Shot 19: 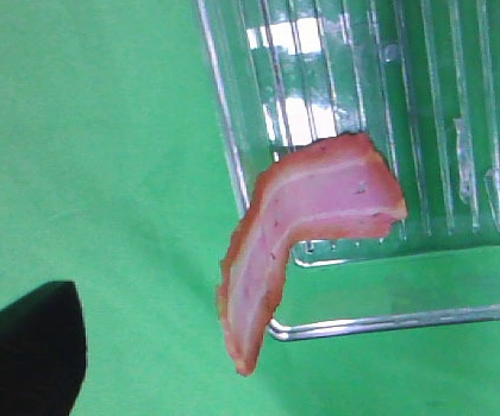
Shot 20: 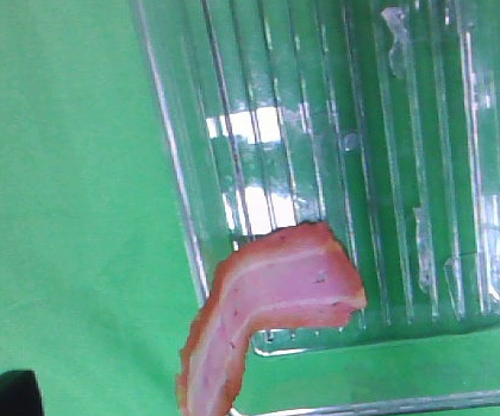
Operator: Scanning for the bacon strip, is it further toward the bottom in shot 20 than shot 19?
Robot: Yes
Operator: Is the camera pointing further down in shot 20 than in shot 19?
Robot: No
